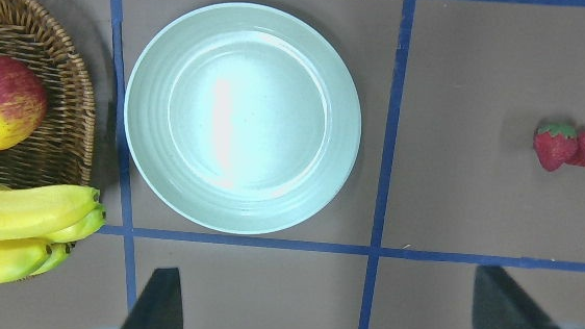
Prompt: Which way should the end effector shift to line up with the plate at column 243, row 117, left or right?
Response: left

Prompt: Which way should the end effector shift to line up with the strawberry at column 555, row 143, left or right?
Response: right

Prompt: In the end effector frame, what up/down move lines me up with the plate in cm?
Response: up: 1.9

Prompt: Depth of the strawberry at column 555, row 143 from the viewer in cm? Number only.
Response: 39.2

